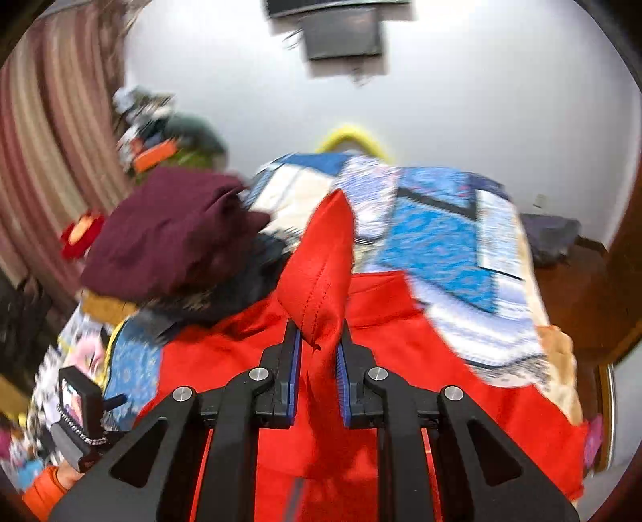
- distant one of the spot at pixel [140, 253], the spot at pixel [311, 119]: spot at pixel [311, 119]
- estimated depth of the spot at pixel [268, 58] (cm): 102.1
- the spot at pixel [417, 402]–the spot at pixel [140, 253] distance (cm): 35.8
